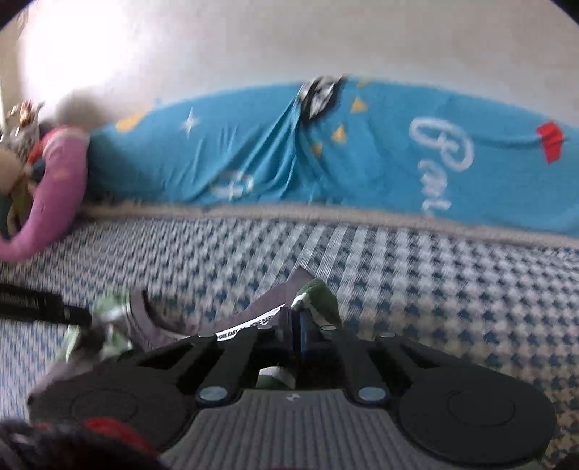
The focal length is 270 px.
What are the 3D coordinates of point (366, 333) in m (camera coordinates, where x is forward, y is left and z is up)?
(0.196, -0.058, -0.063)

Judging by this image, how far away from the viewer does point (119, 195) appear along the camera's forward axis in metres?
0.46

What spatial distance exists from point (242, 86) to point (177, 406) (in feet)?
1.53

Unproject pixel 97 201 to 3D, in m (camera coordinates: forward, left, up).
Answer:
(0.471, 0.420, 0.106)

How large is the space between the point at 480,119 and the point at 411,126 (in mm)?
96

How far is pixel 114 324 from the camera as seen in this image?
21.4 centimetres

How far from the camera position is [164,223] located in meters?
0.38

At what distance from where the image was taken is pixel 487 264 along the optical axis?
23.0 centimetres

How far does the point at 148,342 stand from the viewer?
184mm

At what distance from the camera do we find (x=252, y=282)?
0.844 ft

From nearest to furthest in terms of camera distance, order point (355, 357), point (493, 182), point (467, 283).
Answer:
point (355, 357), point (467, 283), point (493, 182)

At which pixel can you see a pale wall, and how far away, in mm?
(253, 43), 342 mm

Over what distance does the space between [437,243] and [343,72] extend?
0.914ft

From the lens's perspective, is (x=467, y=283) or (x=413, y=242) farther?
(x=413, y=242)

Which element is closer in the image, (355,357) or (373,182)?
(355,357)

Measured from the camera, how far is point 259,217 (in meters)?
0.35

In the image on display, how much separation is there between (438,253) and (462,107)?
0.19 metres

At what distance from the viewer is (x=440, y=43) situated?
257 millimetres
